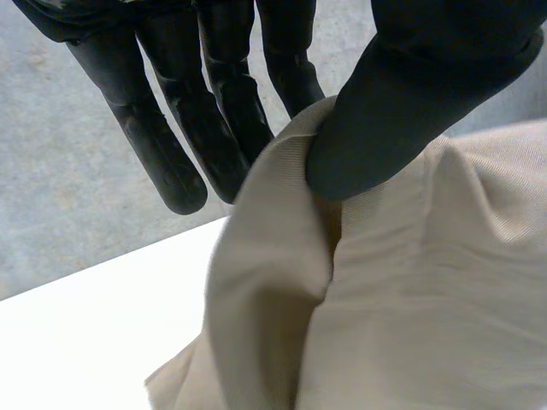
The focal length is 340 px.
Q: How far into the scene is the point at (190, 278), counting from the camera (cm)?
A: Estimated at 55.5 cm.
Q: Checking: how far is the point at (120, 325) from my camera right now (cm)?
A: 47.4 cm from the camera.
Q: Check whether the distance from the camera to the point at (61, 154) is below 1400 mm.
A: yes
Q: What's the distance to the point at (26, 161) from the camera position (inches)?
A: The point at (26, 161) sits about 24.9 in away.
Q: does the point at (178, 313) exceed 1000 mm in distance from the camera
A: no
